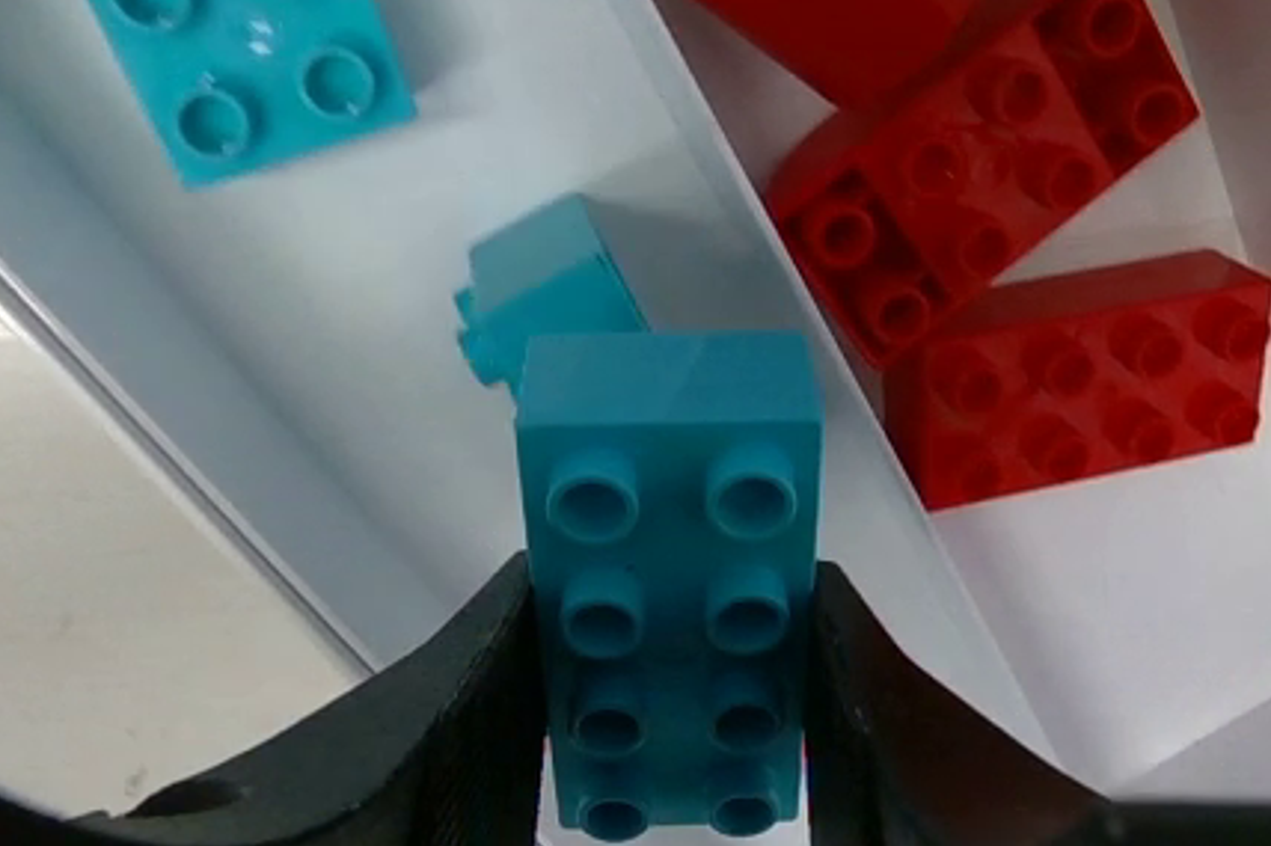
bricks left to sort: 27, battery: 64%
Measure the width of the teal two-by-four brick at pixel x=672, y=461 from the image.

I'd put it at 3.1 centimetres.

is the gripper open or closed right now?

it's closed around a teal brick.

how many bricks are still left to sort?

there are 27 bricks left to sort.

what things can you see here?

there are teal bricks, red bricks, a white divided container and the black gripper fingers.

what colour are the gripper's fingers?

black

